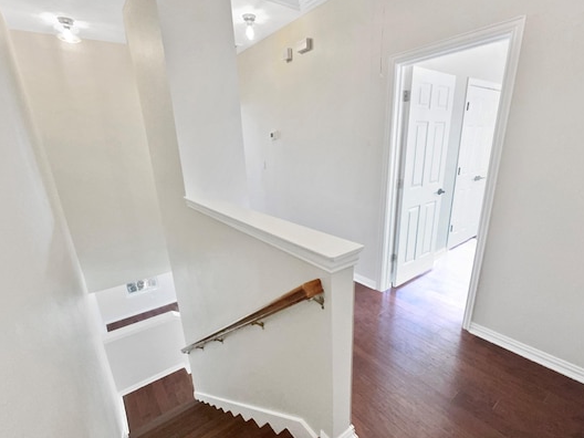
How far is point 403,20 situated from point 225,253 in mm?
2129

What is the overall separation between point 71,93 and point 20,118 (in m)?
2.13

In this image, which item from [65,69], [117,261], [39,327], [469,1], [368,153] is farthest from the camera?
[117,261]

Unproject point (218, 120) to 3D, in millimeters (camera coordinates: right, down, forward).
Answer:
(-544, -729, 2188)

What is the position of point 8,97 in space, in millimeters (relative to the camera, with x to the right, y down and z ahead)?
(-1486, -628, 1573)

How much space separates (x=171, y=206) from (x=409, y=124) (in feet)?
7.05

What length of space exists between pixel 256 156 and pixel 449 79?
263 cm

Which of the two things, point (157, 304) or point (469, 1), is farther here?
point (157, 304)

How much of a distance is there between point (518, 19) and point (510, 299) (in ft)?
5.62

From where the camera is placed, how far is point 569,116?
1538mm

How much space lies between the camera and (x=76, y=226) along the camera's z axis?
12.2 ft

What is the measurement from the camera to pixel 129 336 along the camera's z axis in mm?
3953

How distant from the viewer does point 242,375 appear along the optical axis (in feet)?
6.36

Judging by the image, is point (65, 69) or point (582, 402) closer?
point (582, 402)

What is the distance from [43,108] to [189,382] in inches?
148

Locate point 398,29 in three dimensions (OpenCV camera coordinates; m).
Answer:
(0.81, -1.42, 2.21)

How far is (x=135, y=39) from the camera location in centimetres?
241

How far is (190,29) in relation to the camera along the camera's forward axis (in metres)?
1.99

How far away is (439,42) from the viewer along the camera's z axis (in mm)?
1979

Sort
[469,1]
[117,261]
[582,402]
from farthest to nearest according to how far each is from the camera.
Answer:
1. [117,261]
2. [469,1]
3. [582,402]

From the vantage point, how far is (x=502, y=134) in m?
1.80

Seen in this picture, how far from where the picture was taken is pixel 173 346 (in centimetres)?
427

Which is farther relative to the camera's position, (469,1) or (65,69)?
(65,69)
